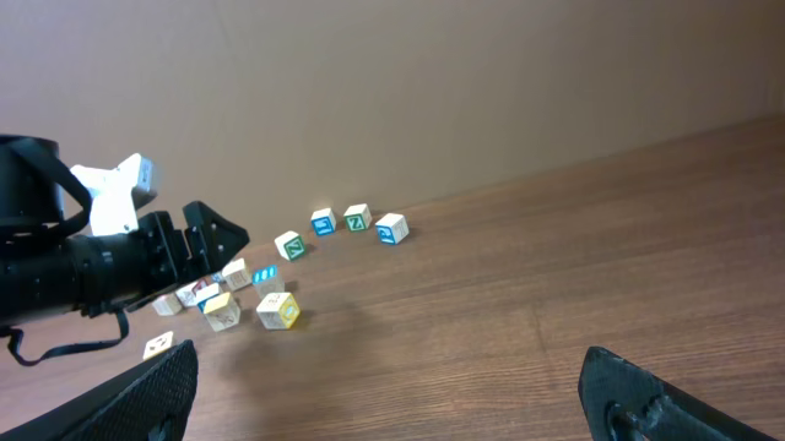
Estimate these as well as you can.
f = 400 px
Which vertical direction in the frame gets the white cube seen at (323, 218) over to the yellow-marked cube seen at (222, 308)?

Down.

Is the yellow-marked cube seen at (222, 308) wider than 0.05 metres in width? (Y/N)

N.

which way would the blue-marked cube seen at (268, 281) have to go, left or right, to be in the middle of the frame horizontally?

Right.

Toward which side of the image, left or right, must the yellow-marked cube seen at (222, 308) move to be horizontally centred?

Right.

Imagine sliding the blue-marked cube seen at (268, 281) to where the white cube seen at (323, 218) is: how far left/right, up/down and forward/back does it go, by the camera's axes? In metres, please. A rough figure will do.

0.05 metres to the right, 0.08 metres up, 0.13 metres forward.

